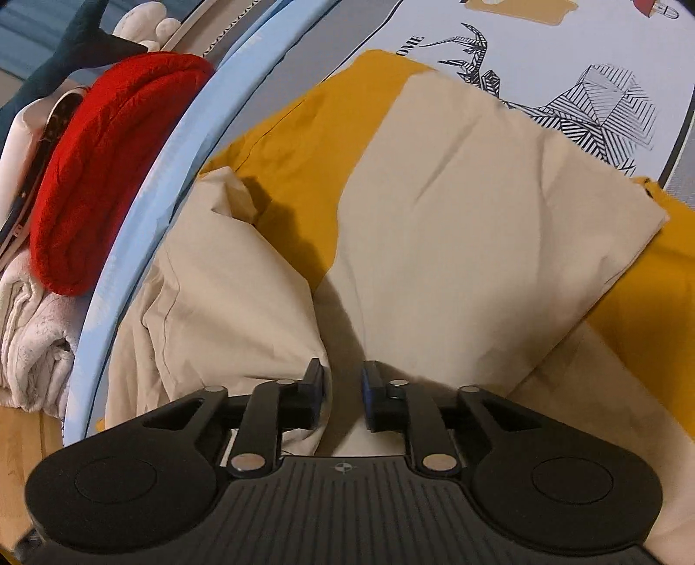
The estimated distance from point (139, 57) to the red knit at (108, 173) is 0.28 m.
Along the camera's viewing axis, point (502, 67) is 0.19 m out.
From the lens, point (180, 478) is about 0.05 m away.
Between point (514, 54) and point (423, 56), the distance is 0.09 m.
